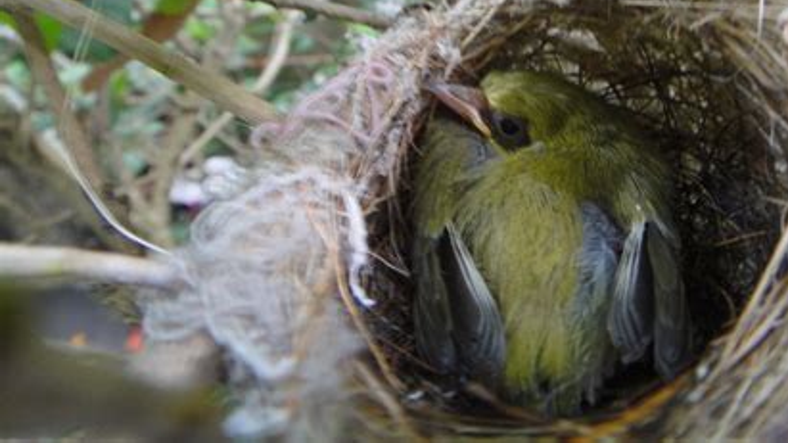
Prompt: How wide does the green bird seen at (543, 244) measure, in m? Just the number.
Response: 0.044

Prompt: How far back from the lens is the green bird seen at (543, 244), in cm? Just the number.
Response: 23.8

